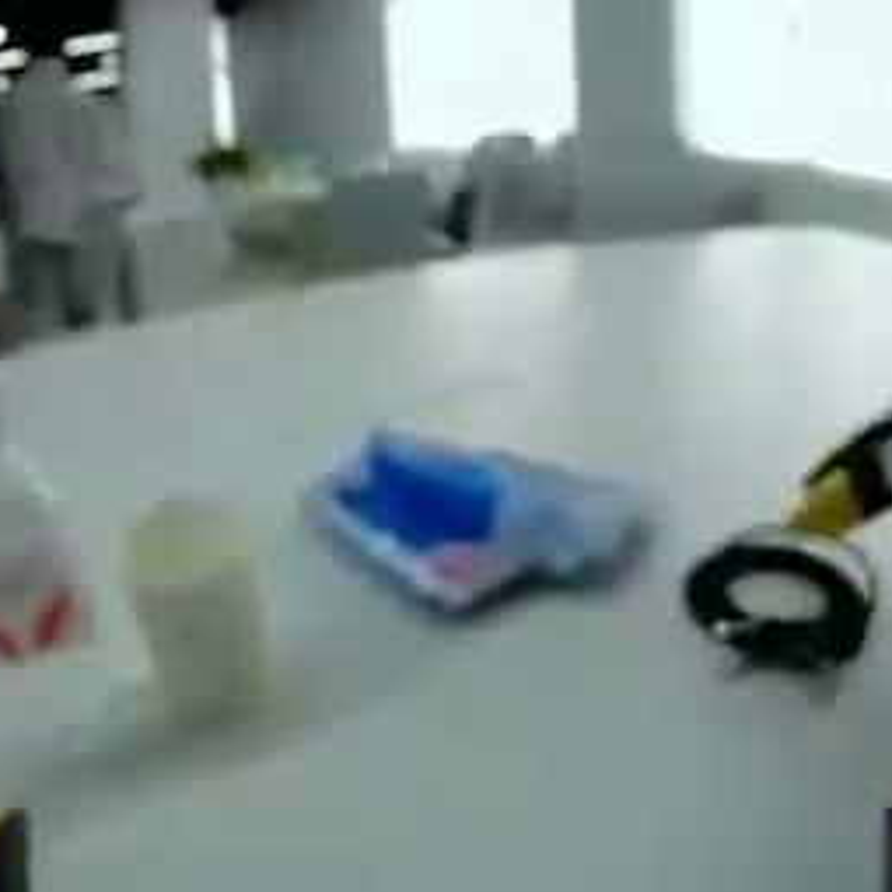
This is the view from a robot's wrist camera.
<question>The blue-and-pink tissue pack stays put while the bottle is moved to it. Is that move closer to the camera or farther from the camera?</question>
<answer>Farther</answer>
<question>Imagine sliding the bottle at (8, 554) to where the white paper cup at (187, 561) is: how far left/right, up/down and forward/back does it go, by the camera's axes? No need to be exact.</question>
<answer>Right by 6 cm, then down by 0 cm, then forward by 5 cm</answer>
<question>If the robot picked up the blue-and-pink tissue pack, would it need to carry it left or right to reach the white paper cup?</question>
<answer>Left</answer>
